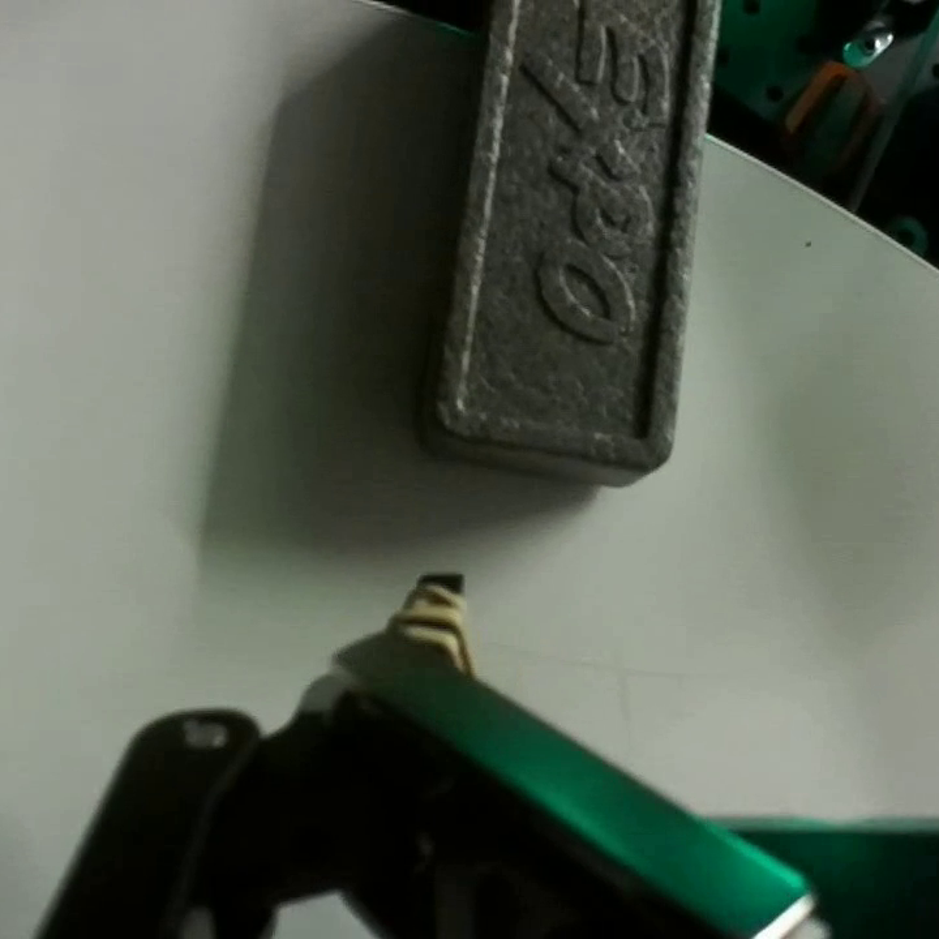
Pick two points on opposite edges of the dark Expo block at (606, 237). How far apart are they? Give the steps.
Real span ≈ 4.9 cm
Edge pixels: (459, 222), (691, 246)
Apparent span = √((691 - 459)² + (246 - 222)²) = 233 px
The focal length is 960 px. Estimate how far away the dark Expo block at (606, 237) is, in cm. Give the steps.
Distance from the camera = focal length · real span / apparent span = 960 · 4.9 / 233 = 20.2 cm
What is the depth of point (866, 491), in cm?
23.3
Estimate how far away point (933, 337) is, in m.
0.24
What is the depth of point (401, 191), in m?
0.22
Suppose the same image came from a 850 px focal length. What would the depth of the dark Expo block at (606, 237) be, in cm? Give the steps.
Distance from the camera = focal length · real span / apparent span = 850 · 4.9 / 233 = 17.9 cm
